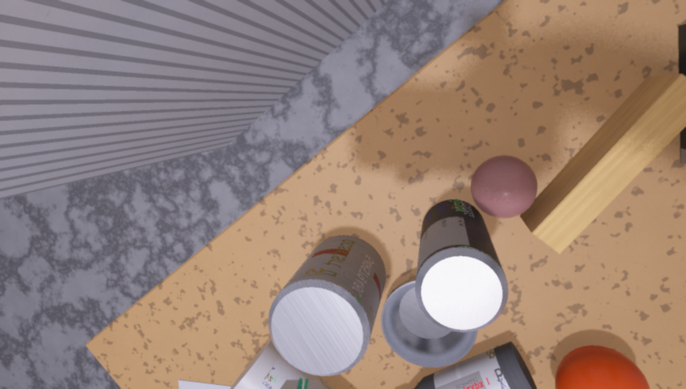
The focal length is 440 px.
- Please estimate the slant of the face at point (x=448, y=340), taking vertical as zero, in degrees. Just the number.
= 50
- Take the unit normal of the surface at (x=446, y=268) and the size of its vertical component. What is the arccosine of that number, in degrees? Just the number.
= 0
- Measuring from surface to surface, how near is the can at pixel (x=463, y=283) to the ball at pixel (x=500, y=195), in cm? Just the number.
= 0.4
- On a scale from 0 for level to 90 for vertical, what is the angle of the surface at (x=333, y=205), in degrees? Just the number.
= 0
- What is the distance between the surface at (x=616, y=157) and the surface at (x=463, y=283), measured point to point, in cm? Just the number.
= 14.6
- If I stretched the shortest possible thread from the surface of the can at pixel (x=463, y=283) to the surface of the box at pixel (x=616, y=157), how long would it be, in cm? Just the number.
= 2.9
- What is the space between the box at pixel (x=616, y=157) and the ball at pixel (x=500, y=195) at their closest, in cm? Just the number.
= 0.7
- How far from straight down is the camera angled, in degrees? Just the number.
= 17
